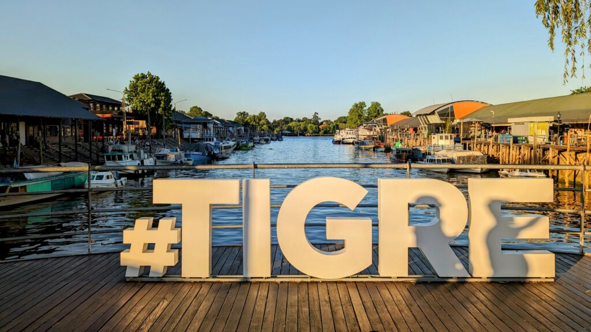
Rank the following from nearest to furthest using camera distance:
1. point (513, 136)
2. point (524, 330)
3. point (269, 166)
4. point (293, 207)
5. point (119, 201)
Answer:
point (524, 330)
point (293, 207)
point (269, 166)
point (119, 201)
point (513, 136)

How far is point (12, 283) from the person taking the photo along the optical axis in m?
4.73

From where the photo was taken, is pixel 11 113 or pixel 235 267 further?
pixel 11 113

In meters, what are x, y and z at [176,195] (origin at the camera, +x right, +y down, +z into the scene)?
(-1.37, 0.34, 4.69)

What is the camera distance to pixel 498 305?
4.03 metres

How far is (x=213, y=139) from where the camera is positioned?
72.6 metres

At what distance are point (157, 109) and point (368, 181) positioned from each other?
1790 inches

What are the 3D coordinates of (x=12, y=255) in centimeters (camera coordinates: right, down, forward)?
(-939, 298, 1348)

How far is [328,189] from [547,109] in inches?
1606

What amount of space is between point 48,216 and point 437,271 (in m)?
20.9

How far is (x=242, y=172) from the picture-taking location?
39.7m

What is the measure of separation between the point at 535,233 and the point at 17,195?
21.4ft

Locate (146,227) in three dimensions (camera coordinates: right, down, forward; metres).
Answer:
(-1.72, 0.71, 4.69)

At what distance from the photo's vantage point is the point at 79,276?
4.90 m

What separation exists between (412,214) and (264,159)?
45260 millimetres

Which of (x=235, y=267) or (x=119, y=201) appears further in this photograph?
(x=119, y=201)

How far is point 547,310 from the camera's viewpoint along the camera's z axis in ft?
12.8

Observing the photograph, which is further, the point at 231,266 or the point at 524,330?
the point at 231,266

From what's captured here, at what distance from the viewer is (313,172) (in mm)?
41250

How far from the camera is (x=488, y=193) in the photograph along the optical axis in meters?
4.67

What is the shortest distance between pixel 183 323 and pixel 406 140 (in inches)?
2467

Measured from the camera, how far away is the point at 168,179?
4.82 metres

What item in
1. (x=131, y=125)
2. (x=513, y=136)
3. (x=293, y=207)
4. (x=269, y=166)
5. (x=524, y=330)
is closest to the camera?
(x=524, y=330)
